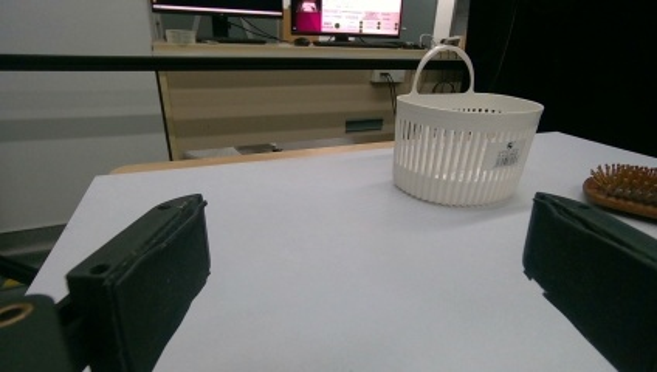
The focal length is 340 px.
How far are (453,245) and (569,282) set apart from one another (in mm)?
219

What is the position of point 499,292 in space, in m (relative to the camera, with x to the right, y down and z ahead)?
(0.120, 0.075, 0.235)

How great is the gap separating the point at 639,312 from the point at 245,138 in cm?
153.3

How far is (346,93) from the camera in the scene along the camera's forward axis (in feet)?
5.211

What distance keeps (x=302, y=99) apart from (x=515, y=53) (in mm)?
920

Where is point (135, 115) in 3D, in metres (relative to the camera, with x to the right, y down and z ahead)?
(-0.734, -0.268, 1.268)

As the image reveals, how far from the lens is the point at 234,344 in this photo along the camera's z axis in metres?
0.187

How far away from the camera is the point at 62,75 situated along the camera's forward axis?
3.738 feet

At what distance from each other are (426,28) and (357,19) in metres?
3.338

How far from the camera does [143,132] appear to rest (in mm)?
1301

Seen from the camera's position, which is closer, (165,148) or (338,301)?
(338,301)

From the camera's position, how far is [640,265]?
62 millimetres

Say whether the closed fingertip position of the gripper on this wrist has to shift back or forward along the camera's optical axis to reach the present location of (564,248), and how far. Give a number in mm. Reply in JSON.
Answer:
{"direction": "back", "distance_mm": 35}

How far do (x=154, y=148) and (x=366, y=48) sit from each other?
3.450 ft

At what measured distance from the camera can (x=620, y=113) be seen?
1.222m

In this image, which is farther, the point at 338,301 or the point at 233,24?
the point at 233,24

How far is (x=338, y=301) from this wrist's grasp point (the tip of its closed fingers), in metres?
0.128

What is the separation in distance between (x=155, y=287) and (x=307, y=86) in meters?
1.513

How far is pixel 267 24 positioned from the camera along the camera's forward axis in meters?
1.894

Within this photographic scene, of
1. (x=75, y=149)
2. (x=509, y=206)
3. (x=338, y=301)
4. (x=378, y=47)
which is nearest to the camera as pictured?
(x=338, y=301)

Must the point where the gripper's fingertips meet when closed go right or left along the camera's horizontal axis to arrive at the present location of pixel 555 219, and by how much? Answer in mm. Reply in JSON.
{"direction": "right", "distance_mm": 45}

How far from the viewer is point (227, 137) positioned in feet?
4.853

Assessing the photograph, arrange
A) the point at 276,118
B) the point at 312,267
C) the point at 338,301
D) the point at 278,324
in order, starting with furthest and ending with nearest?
the point at 276,118, the point at 312,267, the point at 338,301, the point at 278,324

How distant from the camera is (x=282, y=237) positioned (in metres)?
0.291

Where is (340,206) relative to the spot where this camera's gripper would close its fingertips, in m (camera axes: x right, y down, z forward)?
(0.002, 0.014, 0.236)

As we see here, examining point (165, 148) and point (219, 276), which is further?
point (165, 148)

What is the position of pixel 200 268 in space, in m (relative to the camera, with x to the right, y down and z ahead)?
(-0.032, 0.021, 0.085)
